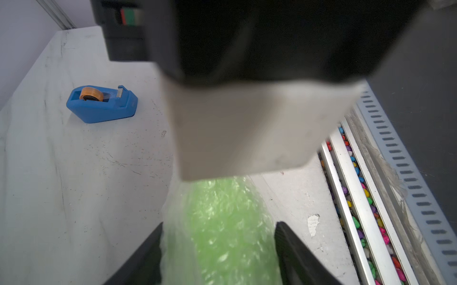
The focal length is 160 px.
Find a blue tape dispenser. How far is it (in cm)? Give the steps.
Location: (101, 103)
Endpoints: (102, 87), (102, 121)
Span in pixels = 121 - 87 = 34 px
True span ≈ 6.8 cm
Distance = focal length · true span / span in pixels = 160 · 6.8 / 34 = 32.0 cm
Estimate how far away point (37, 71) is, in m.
0.455
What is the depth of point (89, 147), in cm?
32.3
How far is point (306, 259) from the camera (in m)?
0.066
